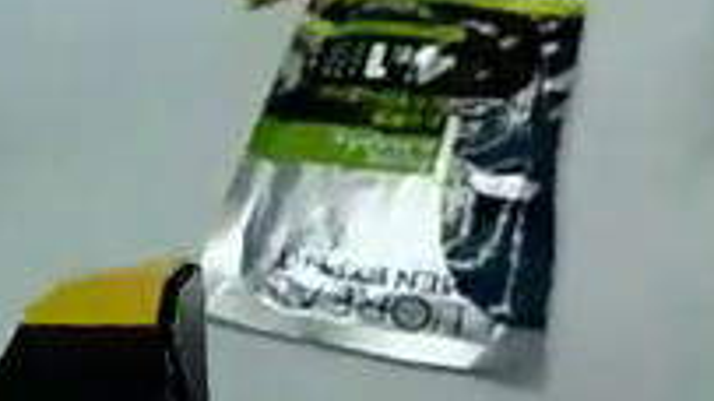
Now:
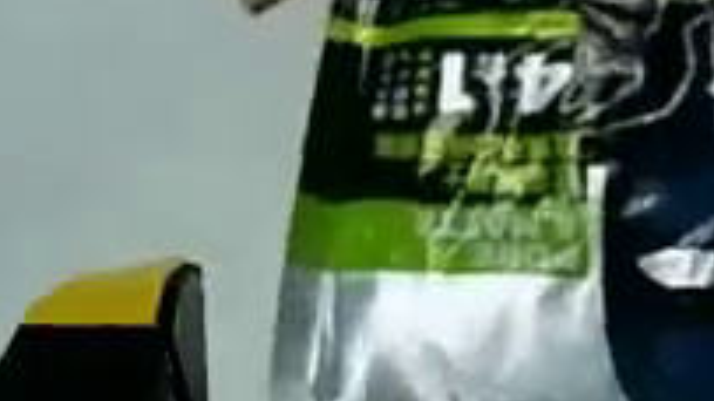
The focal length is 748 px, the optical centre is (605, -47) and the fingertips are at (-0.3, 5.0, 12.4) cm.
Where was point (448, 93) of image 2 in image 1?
[371, 66]
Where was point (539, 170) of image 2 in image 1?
[419, 116]
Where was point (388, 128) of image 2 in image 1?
[329, 82]
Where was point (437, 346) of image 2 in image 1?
[332, 211]
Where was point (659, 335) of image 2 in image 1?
[472, 223]
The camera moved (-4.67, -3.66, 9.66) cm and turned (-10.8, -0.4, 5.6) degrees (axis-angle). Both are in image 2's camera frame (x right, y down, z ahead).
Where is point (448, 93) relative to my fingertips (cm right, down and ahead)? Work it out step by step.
In image 1: (371, 66)
Lens distortion: small
With the camera's turn undone = (371, 66) rotated by (10.8, 0.4, -5.6) degrees = (385, -54)
Disparity in y = -54 - 93 = -147 px
Pixels from centre = -54 - (-47) = -7 px
Depth = (focal length * move down - pixels from centre * move ahead) / disparity = (748 * (-3.66) - (-7) * 9.66) / (-147) = (-2737.68 - (-67.62)) / (-147) = -2670.06 / (-147) = 18.2 cm
Right of the camera = (x - centre x) * depth / focal length = (448 - 605) * 18.2 / 748 = -3.8 cm
Down from the camera = (y - centre y) * depth / focal length = (93 - (-47)) * 18.2 / 748 = 3.4 cm
Offset = (right, down, depth) - fingertips = (-3.8, 3.4, 18.2) - (-0.3, 5.0, 12.4) = (-3.5, -1.6, 5.8) cm
Between the fingers? no
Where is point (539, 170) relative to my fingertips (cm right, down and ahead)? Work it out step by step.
In image 1: (419, 116)
Lens distortion: small
With the camera's turn undone = (419, 116) rotated by (10.8, 0.4, -5.6) degrees = (439, -11)
Disparity in y = -11 - 170 = -181 px
Pixels from centre = -11 - (-47) = 36 px
Depth = (focal length * move down - pixels from centre * move ahead) / disparity = (748 * (-3.66) - 36 * 9.66) / (-181) = (-2737.68 - 347.76) / (-181) = -3085.44 / (-181) = 17.0 cm
Right of the camera ~ -1.6 cm
Down from the camera ~ 5.1 cm
Offset = (right, down, depth) - fingertips = (-1.6, 5.1, 17.0) - (-0.3, 5.0, 12.4) = (-1.3, 0.1, 4.6) cm
Between the fingers? no
